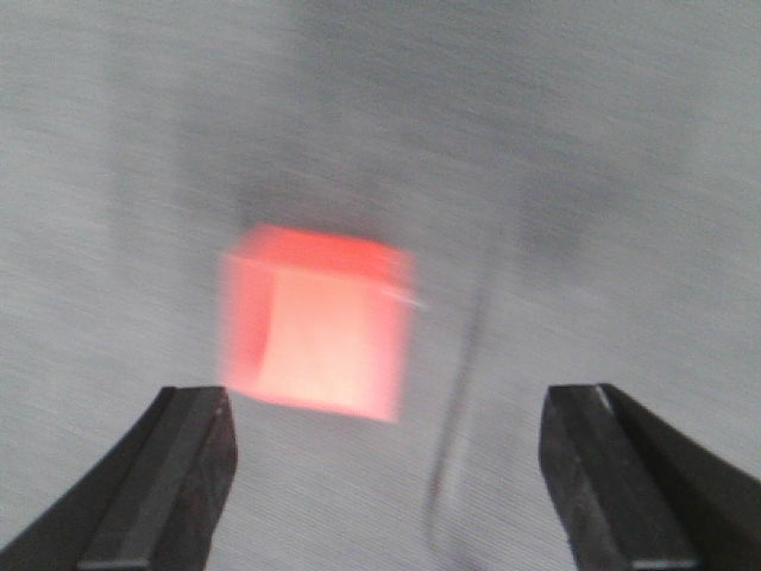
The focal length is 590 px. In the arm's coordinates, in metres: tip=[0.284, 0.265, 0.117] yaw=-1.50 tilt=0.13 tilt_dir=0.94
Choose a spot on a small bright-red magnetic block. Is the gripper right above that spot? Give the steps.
Small bright-red magnetic block: pixel (315, 303)
Spot straight below the gripper: (396, 326)
Gap right in the image ≈ -0.019 m
Gap up in the image ≈ 0.010 m
Image right, in the arm's axes = (cos(yaw), sin(yaw)) = (cos(-1.50), sin(-1.50)) = (0.071, -0.997)
Image up, in the arm's axes = (-sin(yaw), cos(yaw)) = (0.997, 0.071)
Move = gap right × image right + gap up × image up = -0.019 × (0.071, -0.997) + 0.010 × (0.997, 0.071) = (0.009, 0.020) m
Goal = tip + move = (0.284, 0.265) + (0.009, 0.020) = (0.293, 0.285) m
Distance to move = √(0.009² + 0.020²) = 0.022 m
Lined up (within 0.02 m)? 0.022 ≥ 0.02, so no
